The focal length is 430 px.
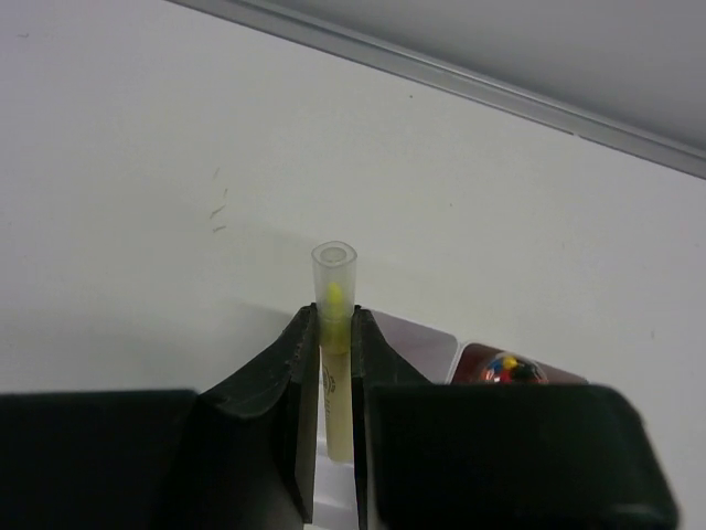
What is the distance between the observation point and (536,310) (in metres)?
0.446

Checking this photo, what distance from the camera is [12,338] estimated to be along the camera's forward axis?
1.147 ft

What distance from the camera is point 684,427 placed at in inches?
17.41

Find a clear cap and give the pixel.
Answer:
[334,271]

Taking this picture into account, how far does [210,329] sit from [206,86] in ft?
0.818

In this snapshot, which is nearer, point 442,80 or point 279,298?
point 279,298

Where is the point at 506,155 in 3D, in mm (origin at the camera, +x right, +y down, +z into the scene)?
(170, -125, 490)

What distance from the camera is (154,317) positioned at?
37.5 cm

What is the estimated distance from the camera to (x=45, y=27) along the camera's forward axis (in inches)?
16.76

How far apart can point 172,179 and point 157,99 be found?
88 mm

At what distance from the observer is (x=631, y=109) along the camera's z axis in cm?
54.6

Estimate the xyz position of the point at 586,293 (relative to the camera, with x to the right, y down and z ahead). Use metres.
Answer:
(0.247, 0.030, 0.463)

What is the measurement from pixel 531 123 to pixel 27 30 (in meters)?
0.541

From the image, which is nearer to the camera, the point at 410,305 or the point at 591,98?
the point at 410,305

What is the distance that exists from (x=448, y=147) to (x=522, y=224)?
11.7cm

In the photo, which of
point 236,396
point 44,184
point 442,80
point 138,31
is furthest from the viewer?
point 442,80

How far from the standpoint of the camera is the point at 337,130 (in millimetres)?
457

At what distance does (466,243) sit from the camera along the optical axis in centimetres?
45.1
